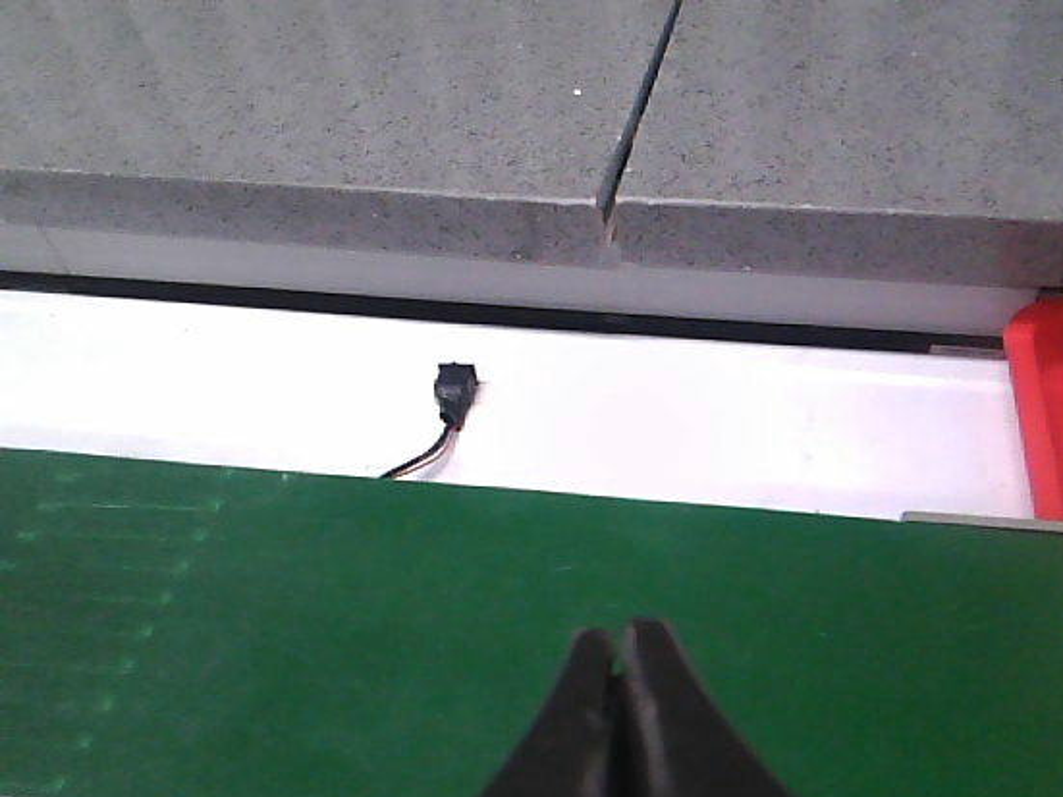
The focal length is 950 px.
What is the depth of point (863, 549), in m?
0.353
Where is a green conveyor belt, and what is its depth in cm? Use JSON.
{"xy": [294, 657], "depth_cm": 34.0}
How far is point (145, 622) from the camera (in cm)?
35.4
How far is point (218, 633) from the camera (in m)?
0.349
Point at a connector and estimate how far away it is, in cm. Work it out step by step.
Pixel: (456, 384)
Edge pixels: (456, 363), (456, 429)
Span in pixels = 429 - 363 = 66 px
True span ≈ 3.7 cm
Distance = focal length · true span / span in pixels = 950 · 3.7 / 66 = 53.3 cm
